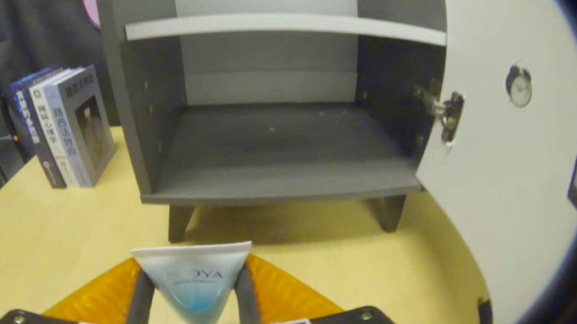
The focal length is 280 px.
Q1. Range to the grey cabinet at (274, 46)? Tell me briefly.
A1. It's about 456 millimeters away.

Q2. Work out how far the yellow wooden bench at (52, 241) is from the white tube at (194, 279). Tell me briefly.
A2. 396 millimeters or so.

Q3. For this image, determine the depth of the open cabinet at (279, 160). Tell me briefly.
A3. Depth: 355 millimeters.

